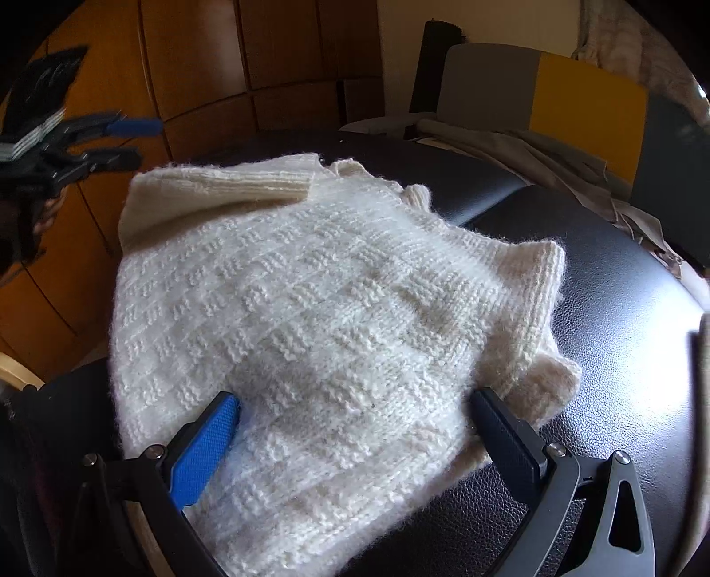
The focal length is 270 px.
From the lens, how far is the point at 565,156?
49.8 centimetres

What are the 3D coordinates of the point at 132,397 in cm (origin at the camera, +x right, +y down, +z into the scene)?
(-11.4, 4.5, 10.3)

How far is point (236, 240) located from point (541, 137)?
0.86m

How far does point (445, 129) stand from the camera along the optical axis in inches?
27.75

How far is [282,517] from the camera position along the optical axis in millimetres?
74

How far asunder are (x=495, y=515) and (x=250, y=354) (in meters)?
0.14

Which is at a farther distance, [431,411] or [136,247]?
[136,247]

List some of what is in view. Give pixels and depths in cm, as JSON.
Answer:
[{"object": "loose beige cloth", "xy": [533, 155], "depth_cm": 53.5}, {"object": "cream knitted sweater", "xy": [310, 288], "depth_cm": 13.0}]

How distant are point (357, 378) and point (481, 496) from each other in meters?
0.09

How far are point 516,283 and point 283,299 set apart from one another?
0.12m

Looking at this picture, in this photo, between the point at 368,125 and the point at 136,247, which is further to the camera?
the point at 368,125

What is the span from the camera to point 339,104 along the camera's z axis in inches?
42.11

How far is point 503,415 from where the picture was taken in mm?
84

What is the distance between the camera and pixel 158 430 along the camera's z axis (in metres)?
0.10

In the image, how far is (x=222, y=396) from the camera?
0.326 ft

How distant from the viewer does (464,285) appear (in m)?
0.13

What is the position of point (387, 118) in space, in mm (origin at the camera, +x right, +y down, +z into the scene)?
(115, -656, 774)

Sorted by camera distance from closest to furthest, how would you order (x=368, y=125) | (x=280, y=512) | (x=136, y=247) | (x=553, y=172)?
(x=280, y=512) < (x=136, y=247) < (x=553, y=172) < (x=368, y=125)
